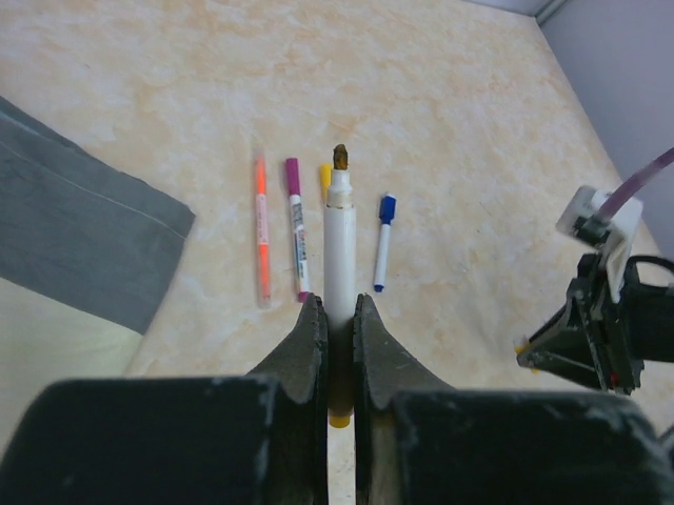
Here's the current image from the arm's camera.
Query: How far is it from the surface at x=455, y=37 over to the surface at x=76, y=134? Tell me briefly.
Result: approx 54.8 centimeters
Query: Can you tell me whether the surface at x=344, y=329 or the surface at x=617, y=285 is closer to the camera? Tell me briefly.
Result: Closer: the surface at x=344, y=329
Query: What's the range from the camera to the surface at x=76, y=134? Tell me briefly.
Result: Close to 31.8 centimeters.
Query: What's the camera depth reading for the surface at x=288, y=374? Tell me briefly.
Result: Around 8.1 centimeters.
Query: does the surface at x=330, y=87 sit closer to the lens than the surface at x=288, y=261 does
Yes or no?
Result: no
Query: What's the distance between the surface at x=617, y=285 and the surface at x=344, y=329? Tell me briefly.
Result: About 26.3 centimeters apart.
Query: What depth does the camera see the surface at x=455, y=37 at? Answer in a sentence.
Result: It's roughly 62.9 centimeters from the lens.
